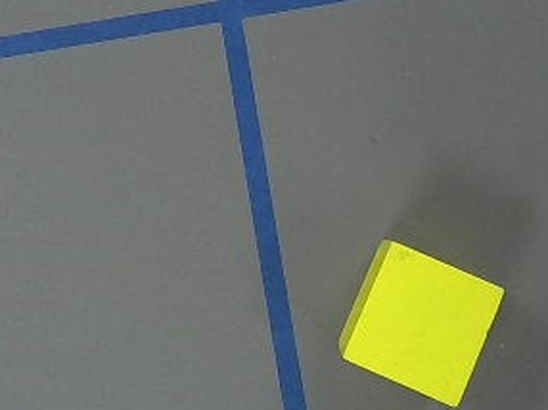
Before I do anything, I need to know how wide the yellow block at (420, 318) is. Answer in inches. Answer: 2.1in
